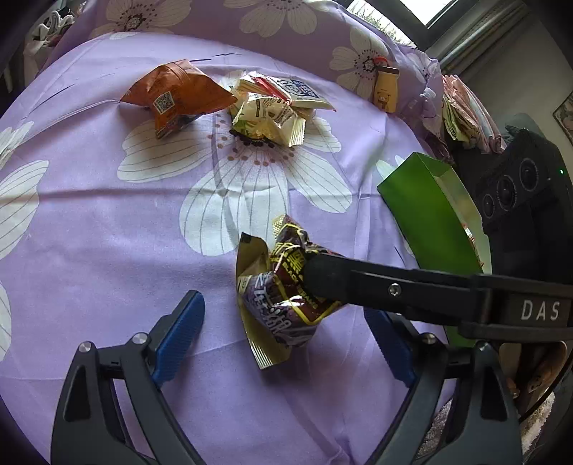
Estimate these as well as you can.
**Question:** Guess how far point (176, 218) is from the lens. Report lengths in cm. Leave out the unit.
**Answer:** 12.8

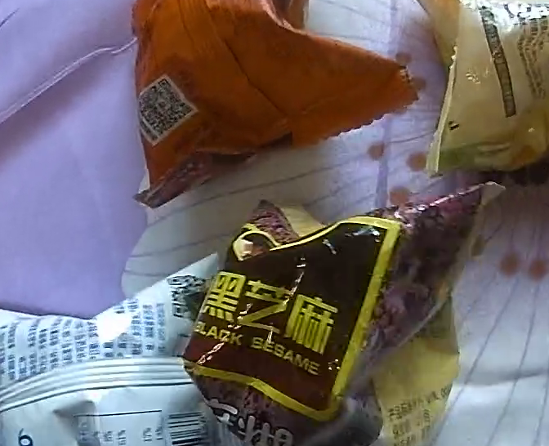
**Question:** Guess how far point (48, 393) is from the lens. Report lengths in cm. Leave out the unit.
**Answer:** 9.8

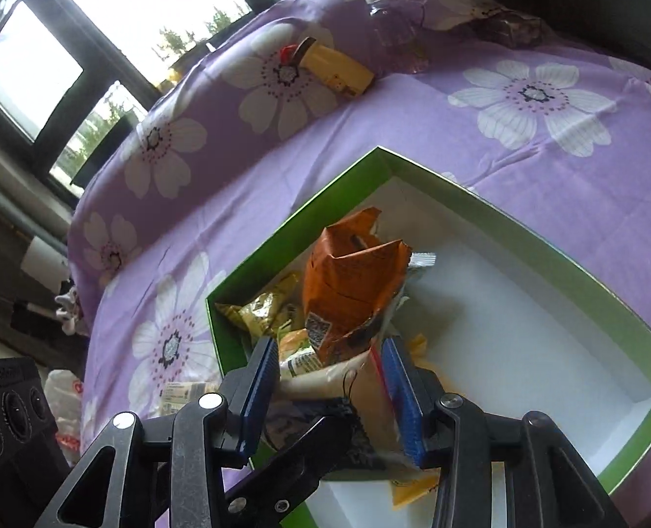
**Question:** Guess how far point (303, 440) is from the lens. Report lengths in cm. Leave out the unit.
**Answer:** 9.1

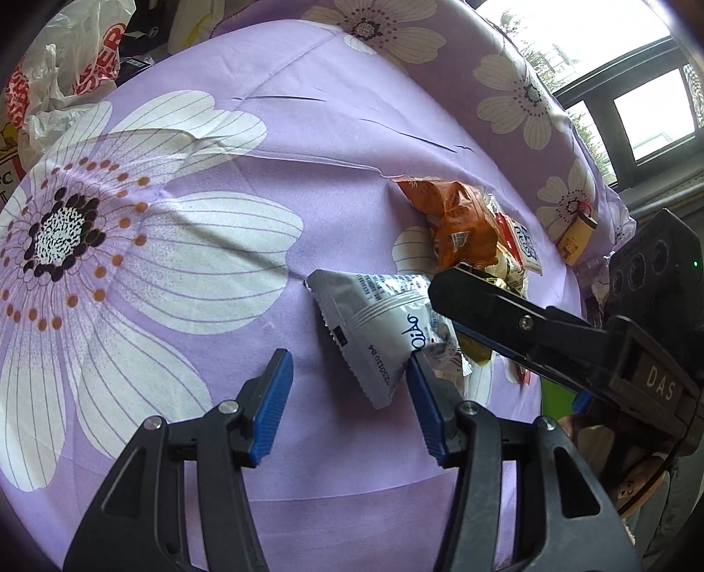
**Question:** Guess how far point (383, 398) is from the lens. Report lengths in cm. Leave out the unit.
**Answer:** 11.9

